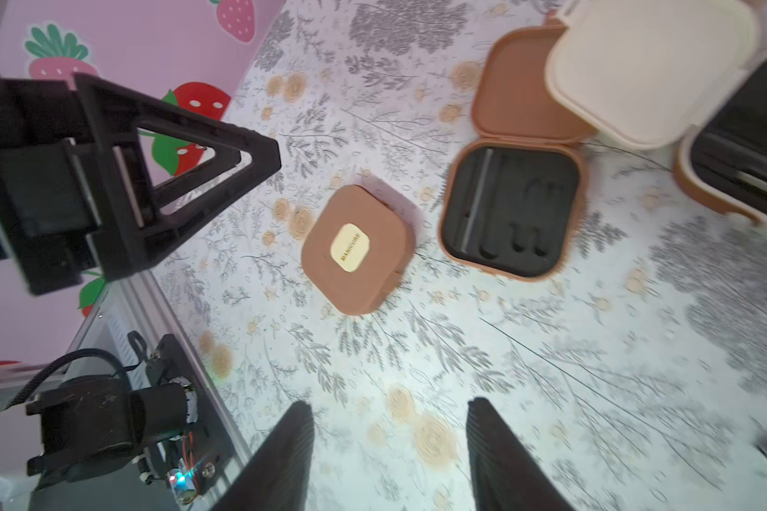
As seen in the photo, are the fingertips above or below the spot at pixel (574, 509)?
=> above
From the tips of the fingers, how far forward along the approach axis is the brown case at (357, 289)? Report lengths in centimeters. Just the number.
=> 19.3
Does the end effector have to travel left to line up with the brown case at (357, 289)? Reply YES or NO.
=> YES
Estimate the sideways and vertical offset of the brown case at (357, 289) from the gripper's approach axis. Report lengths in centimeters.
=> 3.2 left, 8.6 down
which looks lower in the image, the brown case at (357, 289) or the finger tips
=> the finger tips
